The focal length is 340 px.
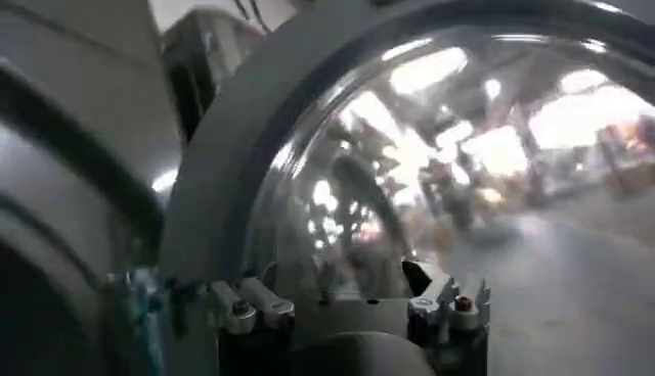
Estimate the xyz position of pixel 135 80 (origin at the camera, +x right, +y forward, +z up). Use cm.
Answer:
(-20.3, 35.2, 11.8)

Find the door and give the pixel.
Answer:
(430, 163)

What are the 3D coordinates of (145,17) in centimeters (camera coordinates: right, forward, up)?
(-22.0, 40.4, 21.1)

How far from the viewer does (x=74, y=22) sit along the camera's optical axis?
32.5cm

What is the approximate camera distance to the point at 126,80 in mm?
343

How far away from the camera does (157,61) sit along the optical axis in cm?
39.0

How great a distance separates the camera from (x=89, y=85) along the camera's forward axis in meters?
0.31

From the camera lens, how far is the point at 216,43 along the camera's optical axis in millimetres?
490

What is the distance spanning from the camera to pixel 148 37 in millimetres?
397

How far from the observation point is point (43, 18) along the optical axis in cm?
30.2

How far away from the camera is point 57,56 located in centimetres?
29.6
